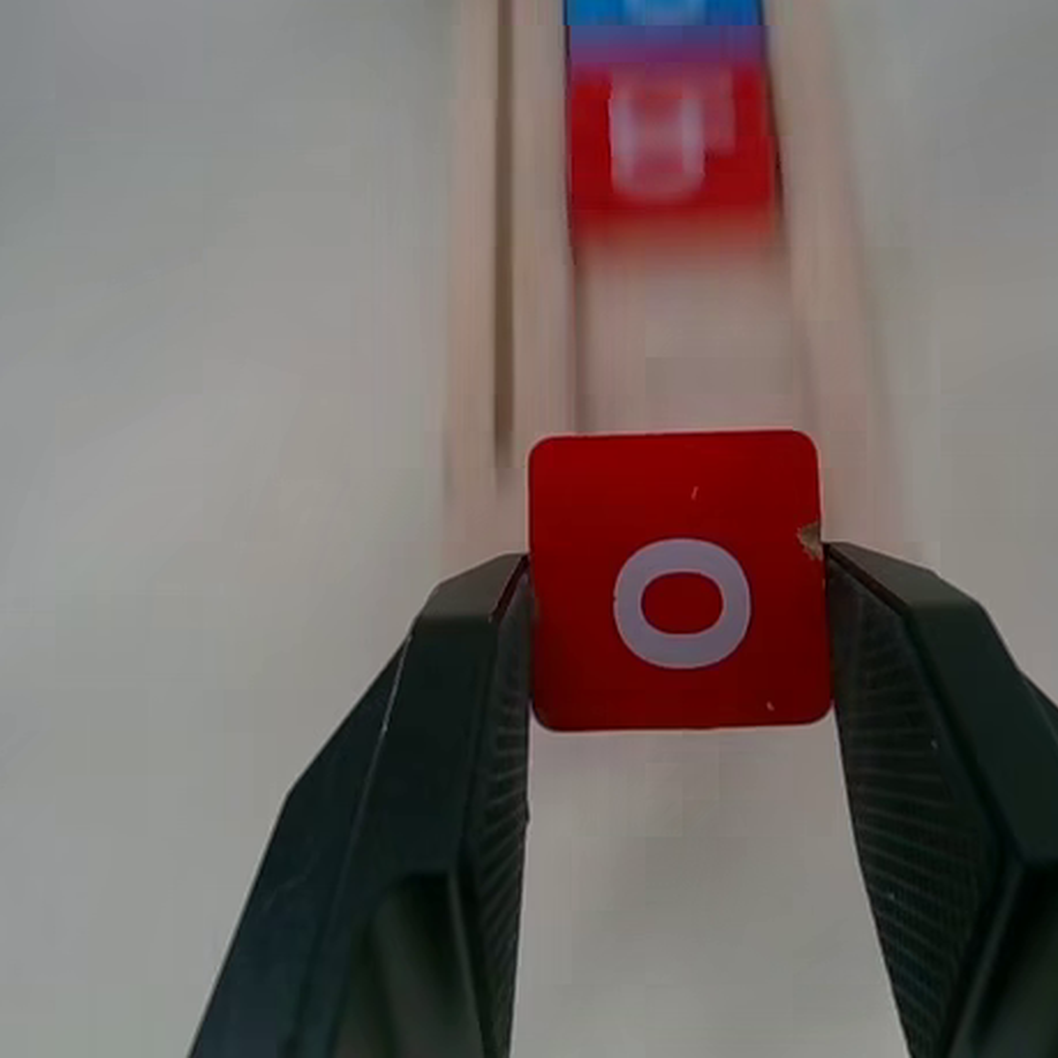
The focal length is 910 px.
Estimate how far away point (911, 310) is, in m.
0.154
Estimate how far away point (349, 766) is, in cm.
6.6
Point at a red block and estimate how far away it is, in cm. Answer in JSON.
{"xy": [674, 545], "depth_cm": 9.8}
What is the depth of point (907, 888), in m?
0.072
